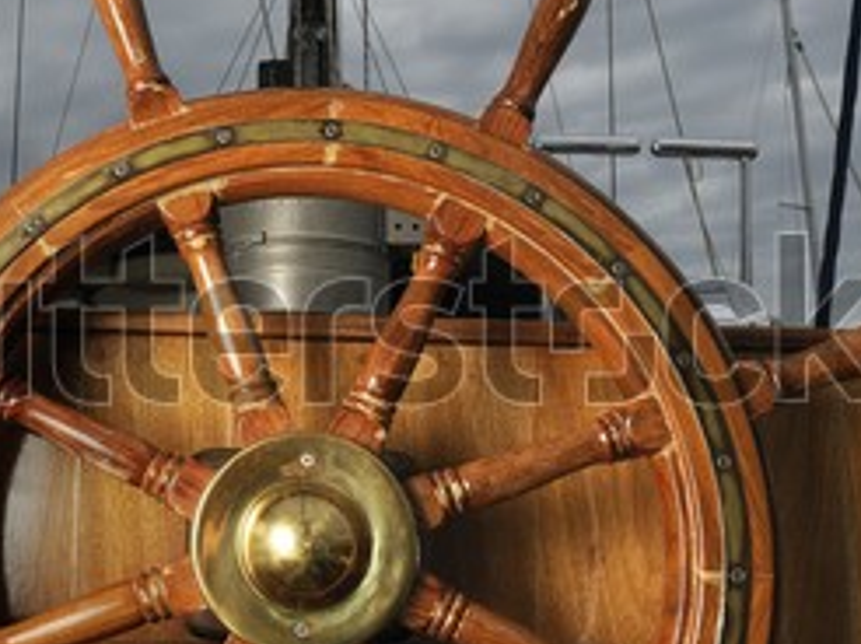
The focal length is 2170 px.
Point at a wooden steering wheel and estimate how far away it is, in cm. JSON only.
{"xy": [306, 579], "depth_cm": 130.1}
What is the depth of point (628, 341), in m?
1.363
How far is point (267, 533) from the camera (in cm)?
130.9
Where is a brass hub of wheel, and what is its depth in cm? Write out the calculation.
Position in the image: (306, 544)
Endpoints: (208, 488), (404, 603)
Apparent span = sqrt((404 - 208)^2 + (603 - 488)^2) = 227 px
Actual span: about 13.8 cm
Distance from the camera = focal length * actual span / apparent span = 2170 * 13.8 / 227 = 131.9 cm
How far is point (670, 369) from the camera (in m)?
1.357
